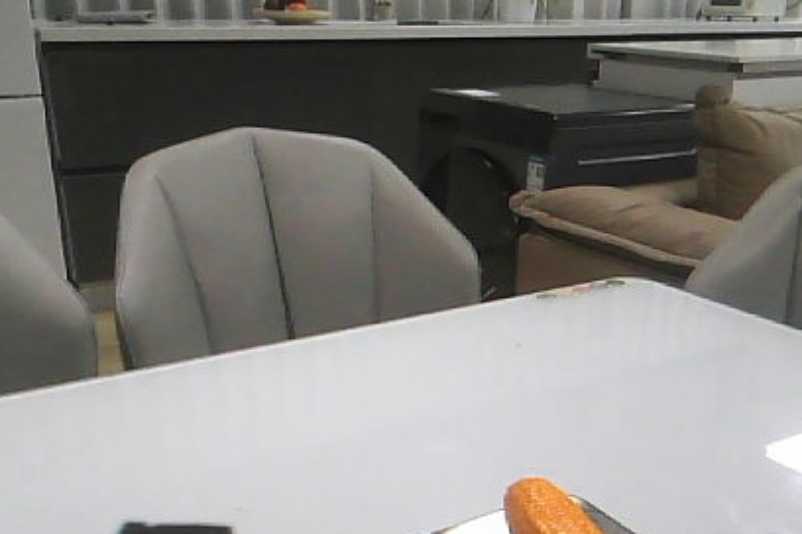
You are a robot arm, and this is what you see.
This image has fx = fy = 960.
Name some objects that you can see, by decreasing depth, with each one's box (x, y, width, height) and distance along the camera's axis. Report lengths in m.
- beige cushion: [511, 187, 222, 88], 1.843 m
- gray upholstered chair: [116, 128, 364, 239], 1.265 m

